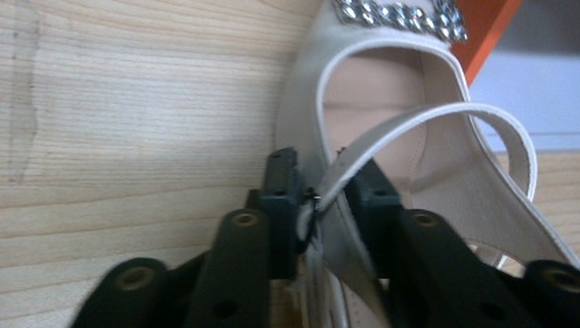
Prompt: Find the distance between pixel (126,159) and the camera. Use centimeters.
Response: 12.4 centimeters.

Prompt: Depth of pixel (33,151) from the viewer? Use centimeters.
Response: 11.6 centimeters.

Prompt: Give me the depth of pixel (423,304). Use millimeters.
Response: 58 millimeters.

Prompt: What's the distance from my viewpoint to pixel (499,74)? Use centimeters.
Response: 17.6 centimeters.

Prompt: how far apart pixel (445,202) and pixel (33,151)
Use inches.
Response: 6.5 inches.

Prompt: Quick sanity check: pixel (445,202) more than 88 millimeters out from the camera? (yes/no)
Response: Yes.

